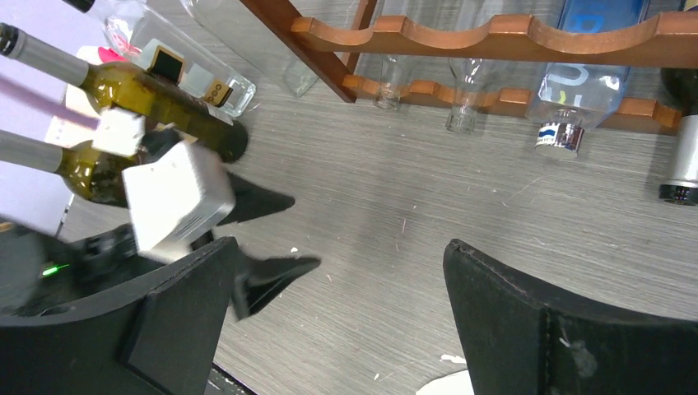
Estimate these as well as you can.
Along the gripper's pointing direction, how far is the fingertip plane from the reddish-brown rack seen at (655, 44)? Around 129 mm forward.
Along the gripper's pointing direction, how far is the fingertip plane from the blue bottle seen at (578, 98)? Around 163 mm forward.
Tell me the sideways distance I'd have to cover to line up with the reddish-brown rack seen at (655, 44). 194 mm right.
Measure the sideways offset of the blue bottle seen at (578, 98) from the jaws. It's 191 mm right.
